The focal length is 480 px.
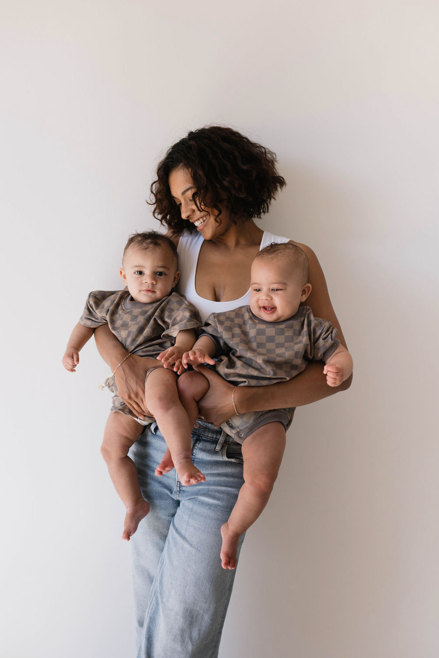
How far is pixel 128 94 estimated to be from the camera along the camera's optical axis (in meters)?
1.86

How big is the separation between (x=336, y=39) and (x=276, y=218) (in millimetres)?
709

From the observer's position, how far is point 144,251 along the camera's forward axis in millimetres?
1549

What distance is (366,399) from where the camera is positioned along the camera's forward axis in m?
1.88

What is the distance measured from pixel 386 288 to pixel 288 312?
0.63 meters

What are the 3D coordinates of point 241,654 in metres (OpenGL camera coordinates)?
(0.09, -1.33, -1.95)

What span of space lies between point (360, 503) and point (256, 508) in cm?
74

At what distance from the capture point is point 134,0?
6.05ft

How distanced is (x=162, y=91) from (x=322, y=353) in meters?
1.22

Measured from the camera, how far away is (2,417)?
1897 millimetres

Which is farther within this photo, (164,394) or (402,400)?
(402,400)

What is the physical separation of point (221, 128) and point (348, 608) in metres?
1.89

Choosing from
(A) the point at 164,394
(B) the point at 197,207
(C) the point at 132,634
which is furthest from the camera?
(C) the point at 132,634

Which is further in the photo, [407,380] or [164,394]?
[407,380]

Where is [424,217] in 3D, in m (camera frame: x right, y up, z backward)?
(0.79, 0.43, -1.83)

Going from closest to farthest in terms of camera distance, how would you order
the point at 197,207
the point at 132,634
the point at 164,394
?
the point at 164,394, the point at 197,207, the point at 132,634

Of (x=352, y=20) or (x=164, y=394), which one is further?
(x=352, y=20)

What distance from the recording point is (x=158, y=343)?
153 cm

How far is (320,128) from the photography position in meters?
1.87

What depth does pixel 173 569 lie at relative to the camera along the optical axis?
1.43 metres

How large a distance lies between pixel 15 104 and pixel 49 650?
2204 mm

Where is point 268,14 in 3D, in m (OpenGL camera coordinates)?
(0.19, 1.22, -1.85)

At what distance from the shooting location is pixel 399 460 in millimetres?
1870
